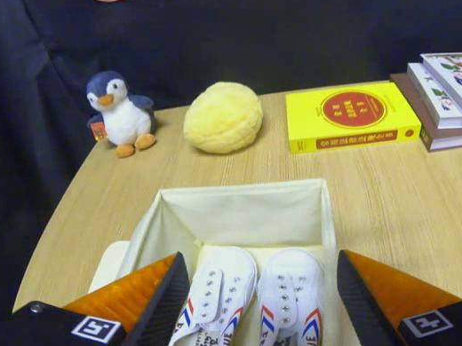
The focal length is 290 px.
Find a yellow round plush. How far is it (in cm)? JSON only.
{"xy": [222, 118], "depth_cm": 53.5}
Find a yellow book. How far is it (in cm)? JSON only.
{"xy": [351, 118], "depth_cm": 55.3}
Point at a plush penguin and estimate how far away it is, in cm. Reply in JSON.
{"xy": [120, 115], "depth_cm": 61.0}
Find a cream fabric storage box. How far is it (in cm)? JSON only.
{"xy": [239, 210], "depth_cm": 31.9}
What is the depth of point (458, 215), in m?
0.361
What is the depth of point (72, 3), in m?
0.669
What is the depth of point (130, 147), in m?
0.657
